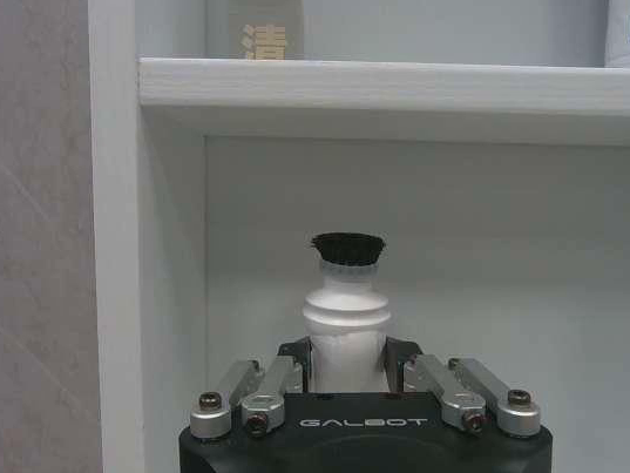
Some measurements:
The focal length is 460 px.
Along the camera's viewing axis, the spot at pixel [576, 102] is 0.167 meters out.
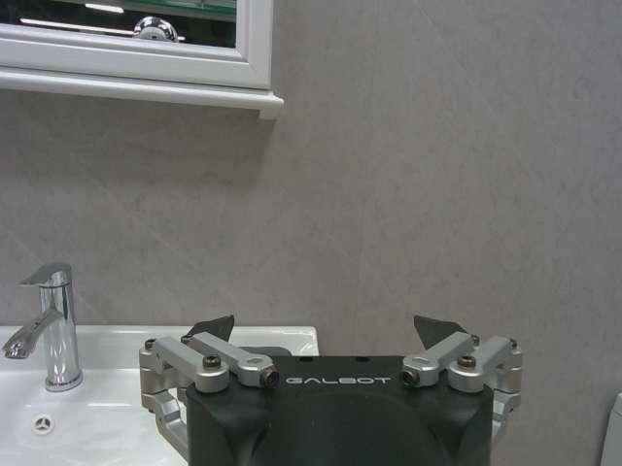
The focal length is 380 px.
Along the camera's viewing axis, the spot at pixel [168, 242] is 0.655 meters out.
